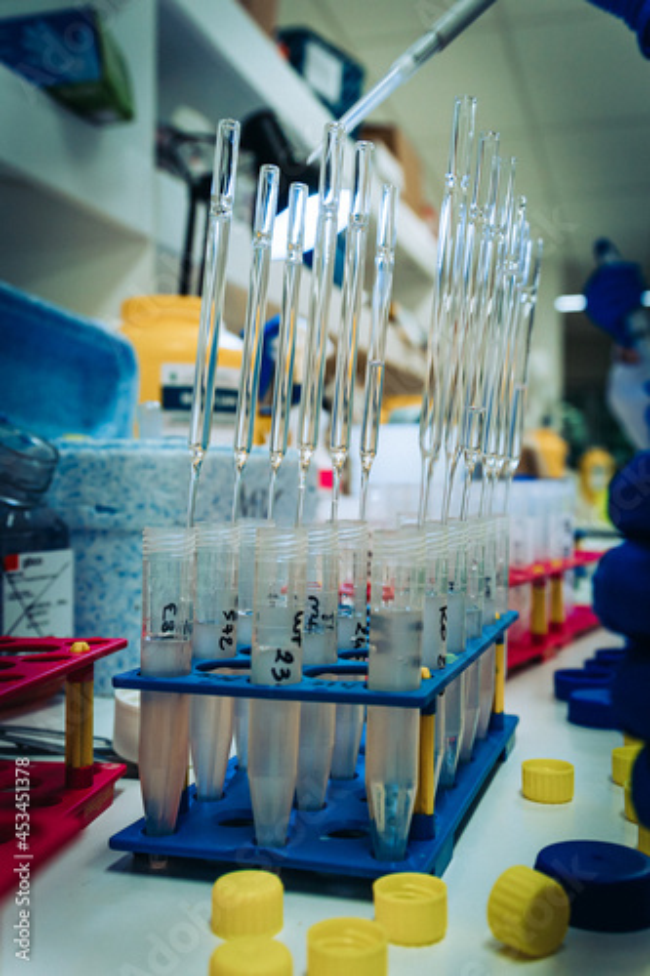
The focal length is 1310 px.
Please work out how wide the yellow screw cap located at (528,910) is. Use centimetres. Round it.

2

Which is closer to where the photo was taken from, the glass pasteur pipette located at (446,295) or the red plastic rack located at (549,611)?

glass pasteur pipette

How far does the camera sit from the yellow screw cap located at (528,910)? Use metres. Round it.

0.35

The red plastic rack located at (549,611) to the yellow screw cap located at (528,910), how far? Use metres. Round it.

0.39

